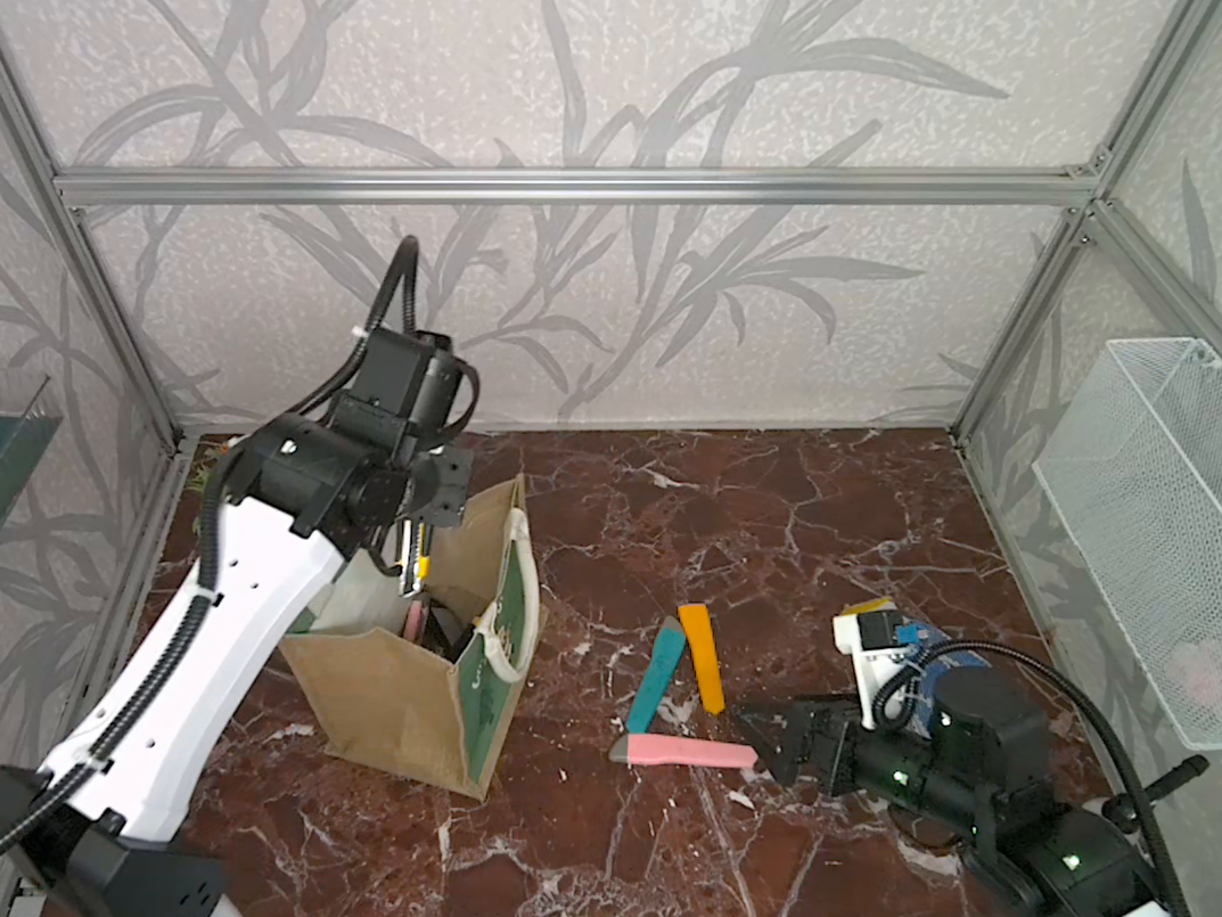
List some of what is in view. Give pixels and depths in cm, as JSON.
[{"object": "pink utility knife lying crosswise", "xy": [630, 746], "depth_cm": 90.7}]
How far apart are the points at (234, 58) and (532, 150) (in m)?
0.328
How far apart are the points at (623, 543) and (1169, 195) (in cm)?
70.6
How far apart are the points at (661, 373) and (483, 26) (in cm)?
52.1
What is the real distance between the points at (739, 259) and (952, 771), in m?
0.697
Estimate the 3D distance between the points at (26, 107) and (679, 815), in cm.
101.4
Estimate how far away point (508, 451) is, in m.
1.215
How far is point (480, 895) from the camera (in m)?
0.826
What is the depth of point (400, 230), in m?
1.028
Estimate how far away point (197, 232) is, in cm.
102.7
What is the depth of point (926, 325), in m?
1.147
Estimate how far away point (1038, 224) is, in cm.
102.7
